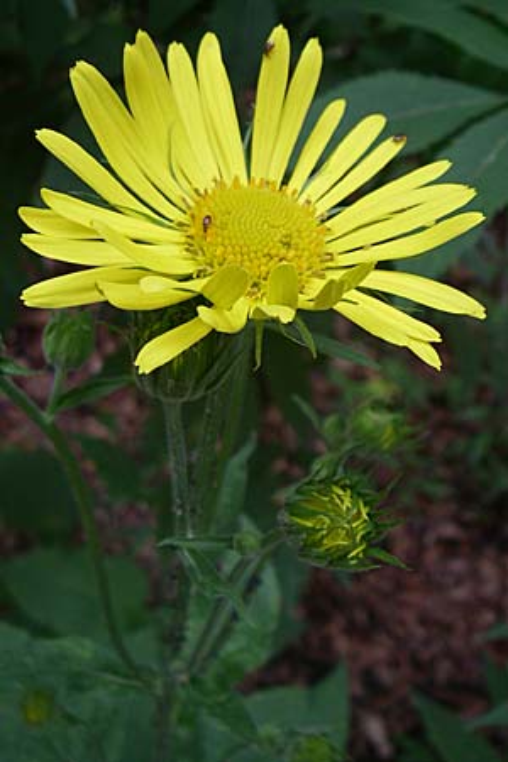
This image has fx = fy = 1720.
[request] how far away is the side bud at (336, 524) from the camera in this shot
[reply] 25.6 cm
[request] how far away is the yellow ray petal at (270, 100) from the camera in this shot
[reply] 27.9 cm
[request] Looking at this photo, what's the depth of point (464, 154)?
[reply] 28.8 cm
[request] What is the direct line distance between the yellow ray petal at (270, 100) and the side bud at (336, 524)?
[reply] 7.1 cm
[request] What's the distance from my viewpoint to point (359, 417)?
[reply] 29.7 cm
